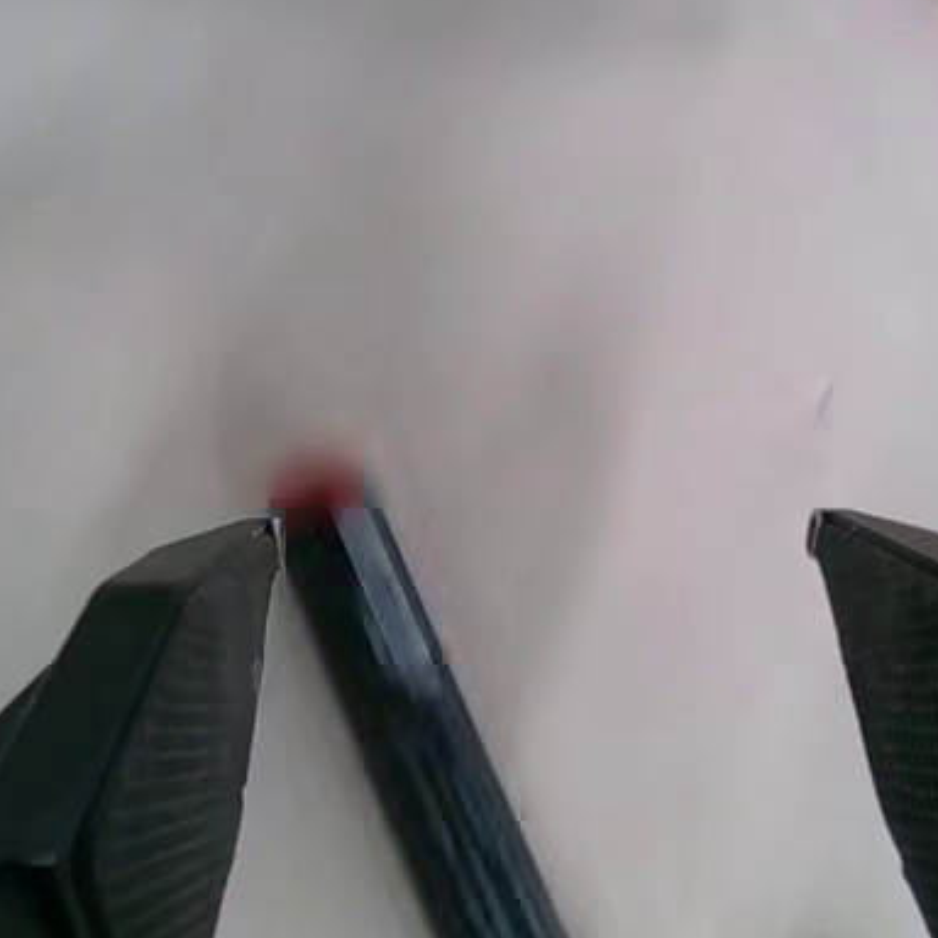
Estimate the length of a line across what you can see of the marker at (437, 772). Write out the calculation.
True span ≈ 1.9 cm
Edge pixels: (379, 799), (484, 752)
Span in the image = √((484 − 379)² + (799 − 752)²) = 115 px
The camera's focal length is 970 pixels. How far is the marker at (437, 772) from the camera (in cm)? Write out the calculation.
Distance = focal length × true span / span in the image = 970 × 1.9 / 115 = 16.0 cm
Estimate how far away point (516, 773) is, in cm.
16.4
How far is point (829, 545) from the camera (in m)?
0.10
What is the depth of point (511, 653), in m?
0.17
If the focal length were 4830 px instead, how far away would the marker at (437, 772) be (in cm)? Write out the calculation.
Distance = focal length × true span / span in the image = 4830 × 1.9 / 115 = 79.8 cm
